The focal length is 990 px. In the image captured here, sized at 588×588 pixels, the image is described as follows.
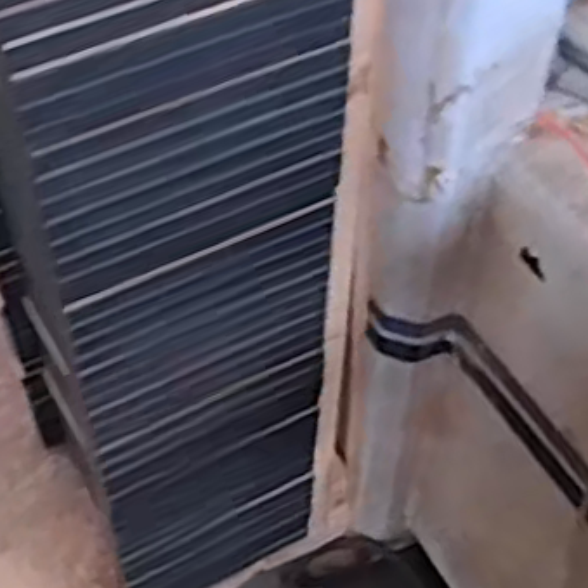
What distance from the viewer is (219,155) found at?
536 mm

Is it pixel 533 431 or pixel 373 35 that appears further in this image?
pixel 533 431

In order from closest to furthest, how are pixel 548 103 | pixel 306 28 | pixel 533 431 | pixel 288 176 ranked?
pixel 306 28
pixel 288 176
pixel 548 103
pixel 533 431

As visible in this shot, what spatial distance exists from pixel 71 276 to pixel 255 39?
0.157 m

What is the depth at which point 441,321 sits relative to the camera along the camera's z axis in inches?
47.78

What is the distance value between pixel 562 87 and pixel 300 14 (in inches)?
24.34

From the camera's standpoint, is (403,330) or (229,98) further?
(403,330)

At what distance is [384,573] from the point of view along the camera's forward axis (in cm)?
166.1

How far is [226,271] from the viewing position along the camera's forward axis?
603mm

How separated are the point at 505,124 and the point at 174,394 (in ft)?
1.654

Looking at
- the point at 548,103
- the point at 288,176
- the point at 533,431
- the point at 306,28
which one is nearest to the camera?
the point at 306,28

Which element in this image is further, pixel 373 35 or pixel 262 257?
pixel 262 257

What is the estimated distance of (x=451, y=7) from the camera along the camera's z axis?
2.869 ft

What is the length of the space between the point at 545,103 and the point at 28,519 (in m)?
0.665

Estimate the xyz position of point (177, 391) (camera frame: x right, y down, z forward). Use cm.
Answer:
(-7.8, 6.5, 66.1)

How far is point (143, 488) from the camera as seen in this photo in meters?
0.700

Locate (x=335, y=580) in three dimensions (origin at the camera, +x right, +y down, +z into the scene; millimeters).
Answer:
(64, 462, 1633)

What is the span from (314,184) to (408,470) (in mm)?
954

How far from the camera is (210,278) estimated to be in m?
0.600

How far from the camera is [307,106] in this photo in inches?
21.32

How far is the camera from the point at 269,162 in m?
0.558

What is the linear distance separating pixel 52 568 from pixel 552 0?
682mm

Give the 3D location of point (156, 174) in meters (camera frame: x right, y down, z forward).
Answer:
(-0.072, -0.063, 0.516)
